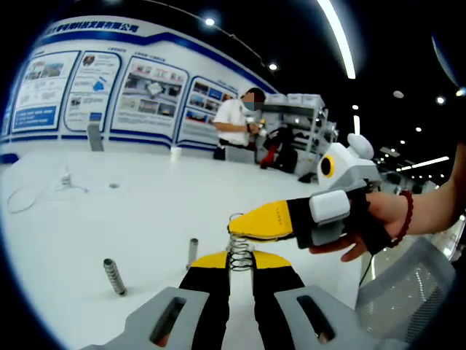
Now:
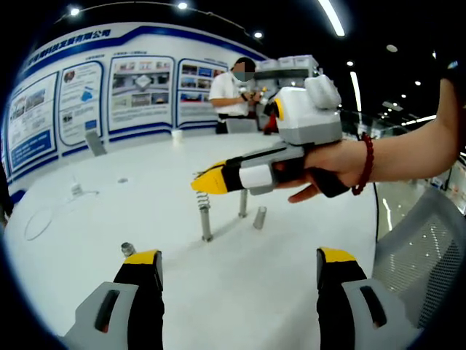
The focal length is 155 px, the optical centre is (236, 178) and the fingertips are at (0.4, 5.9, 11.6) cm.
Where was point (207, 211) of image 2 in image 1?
[197, 244]
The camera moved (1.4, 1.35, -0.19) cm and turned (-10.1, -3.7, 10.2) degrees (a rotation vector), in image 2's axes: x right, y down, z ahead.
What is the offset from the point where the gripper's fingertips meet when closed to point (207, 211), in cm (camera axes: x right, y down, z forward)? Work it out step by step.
Same point in image 1: (197, 244)
Lens distortion: too large to triangulate
Depth ~ 20.0 cm
Right of the camera ~ -3.8 cm
Down from the camera ~ 4.4 cm
From the fingertips = (right, down, depth) - fingertips = (-3.8, 4.4, 20.0) - (0.4, 5.9, 11.6) = (-4.2, -1.5, 8.4) cm
Between the fingers? no
